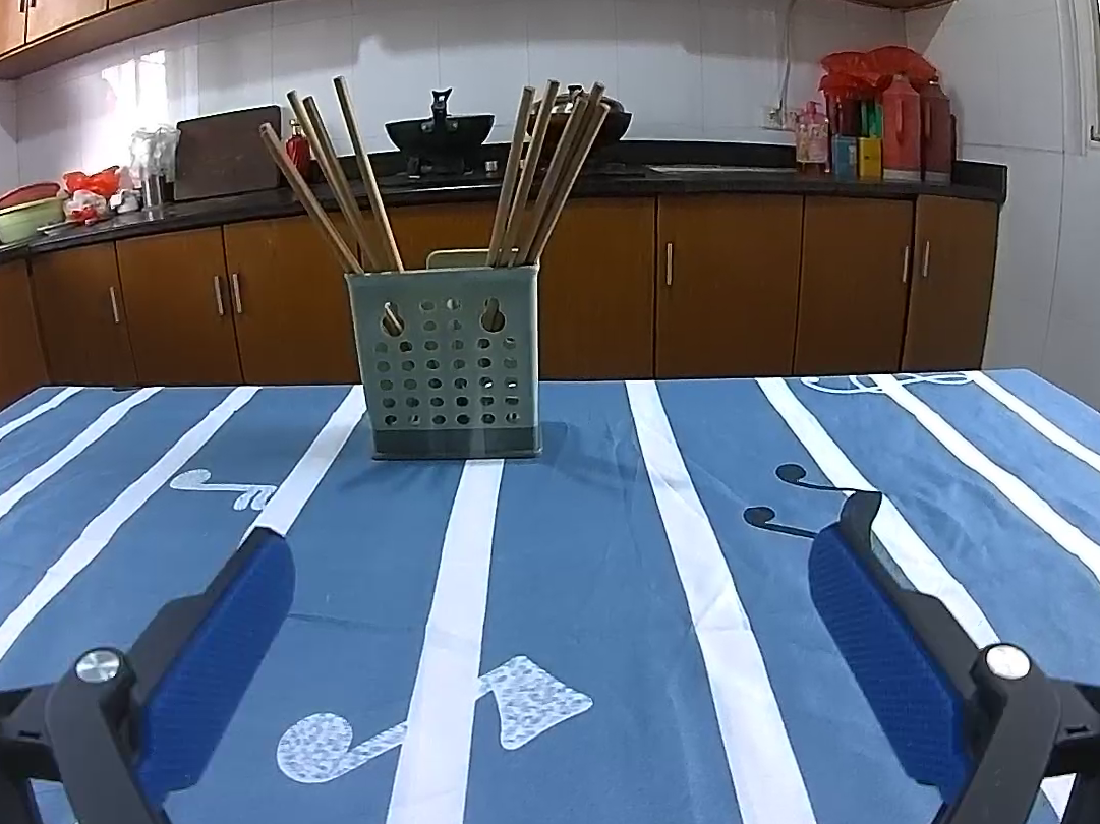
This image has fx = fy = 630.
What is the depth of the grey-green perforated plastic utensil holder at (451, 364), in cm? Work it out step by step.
Physical size: about 12.6 cm
Edges: (358, 356), (537, 354)
Size in pixels = sqrt((537 - 358)^2 + (356 - 354)^2) = 179 px
Depth = focal length * physical size / size in pixels = 630 * 12.6 / 179 = 44.3 cm
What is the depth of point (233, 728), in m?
0.207
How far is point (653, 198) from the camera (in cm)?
150.8
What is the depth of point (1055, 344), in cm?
138.0
